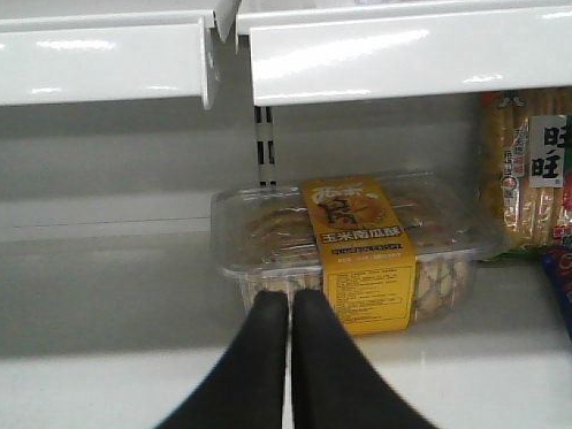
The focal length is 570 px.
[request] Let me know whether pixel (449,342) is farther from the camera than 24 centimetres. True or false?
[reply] true
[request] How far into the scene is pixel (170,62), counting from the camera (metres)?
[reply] 0.225
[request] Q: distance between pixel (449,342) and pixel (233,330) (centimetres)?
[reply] 18.5
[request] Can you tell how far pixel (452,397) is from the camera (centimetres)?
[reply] 42.8
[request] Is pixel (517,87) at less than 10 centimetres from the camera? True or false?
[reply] false
